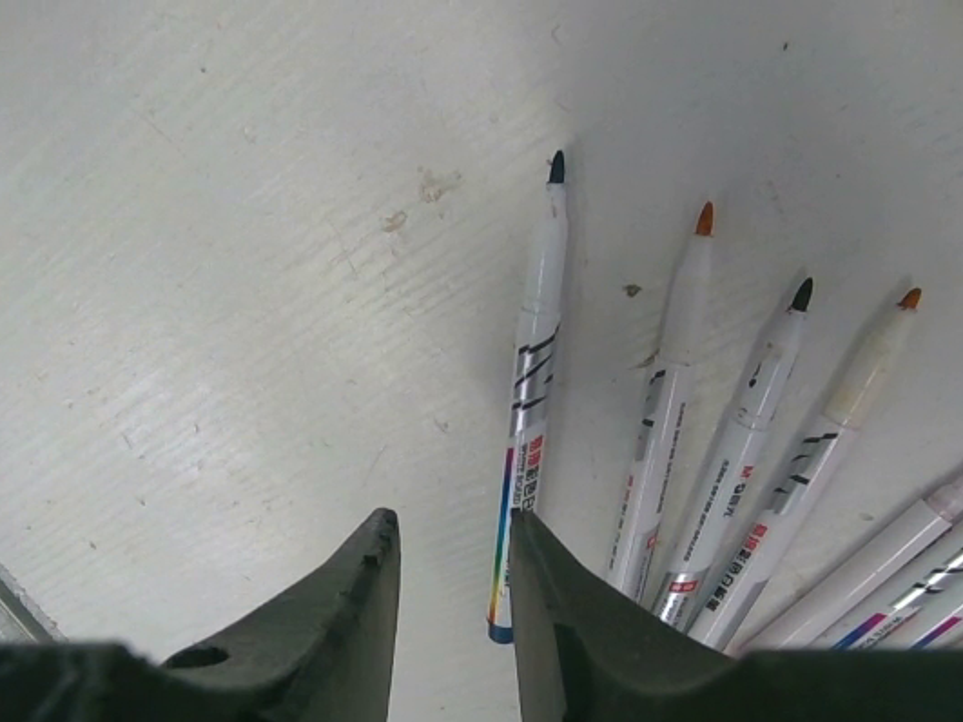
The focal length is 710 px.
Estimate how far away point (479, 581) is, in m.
0.211
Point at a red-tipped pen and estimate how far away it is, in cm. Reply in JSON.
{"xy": [904, 550], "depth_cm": 17.5}
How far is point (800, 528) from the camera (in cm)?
18.6
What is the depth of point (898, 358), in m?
0.163
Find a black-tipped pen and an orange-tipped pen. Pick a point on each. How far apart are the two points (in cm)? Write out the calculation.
Black-tipped pen: at (530, 401), depth ≈ 17.6 cm
Orange-tipped pen: at (662, 401), depth ≈ 17.1 cm
Offset in the image plane ≈ 3.2 cm
Depth offset = 17.6 - 17.1 = 0.5 cm
Straight-line distance = √(offset in the image plane² + depth offset²) = √(3.2² + 0.5²) = 3.2 cm
